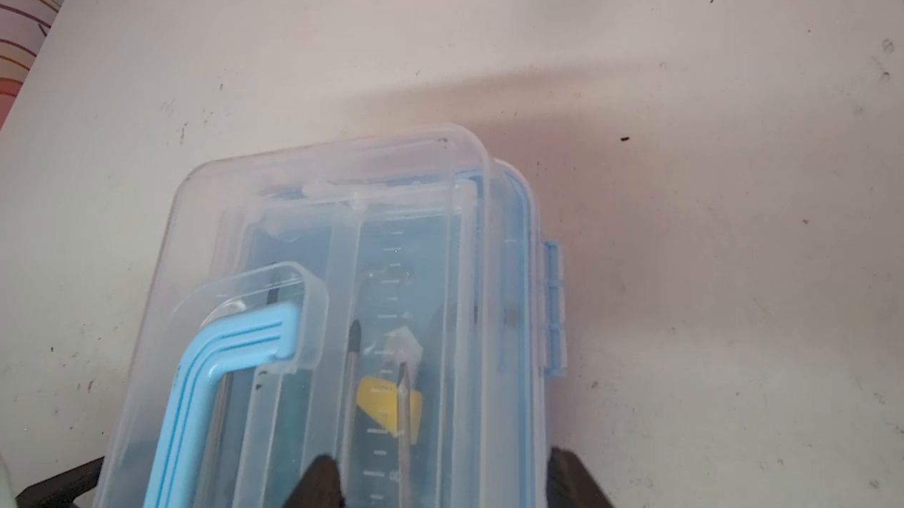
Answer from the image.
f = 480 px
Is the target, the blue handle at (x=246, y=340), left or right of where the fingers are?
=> left
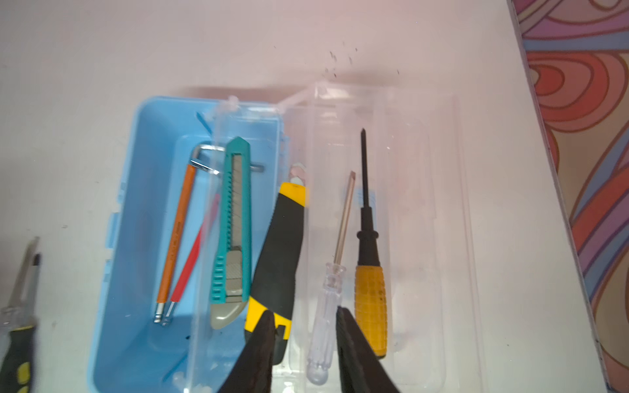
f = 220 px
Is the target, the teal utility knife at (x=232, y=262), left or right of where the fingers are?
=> left
